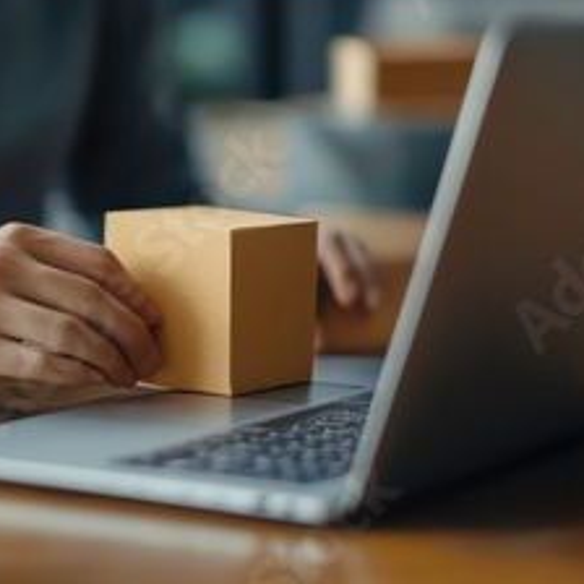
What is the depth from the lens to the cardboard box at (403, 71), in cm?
551.7
